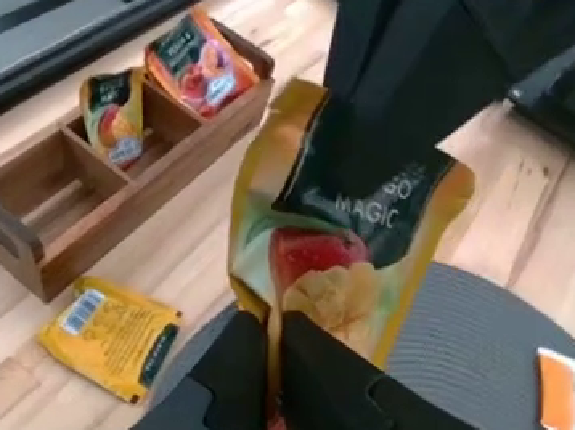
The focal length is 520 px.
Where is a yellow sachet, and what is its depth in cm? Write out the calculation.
Location: (111, 337)
Endpoints: (65, 310), (162, 362)
Size in the image = √((162 - 65)² + (362 - 310)²) = 110 px
True size ≈ 6.7 cm
Distance = focal length · true size / size in the image = 520 · 6.7 / 110 = 31.7 cm
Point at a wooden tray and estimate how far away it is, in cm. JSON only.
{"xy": [50, 204], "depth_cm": 35.9}
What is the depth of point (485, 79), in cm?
9.6
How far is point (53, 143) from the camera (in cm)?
34.7
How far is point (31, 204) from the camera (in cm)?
35.3
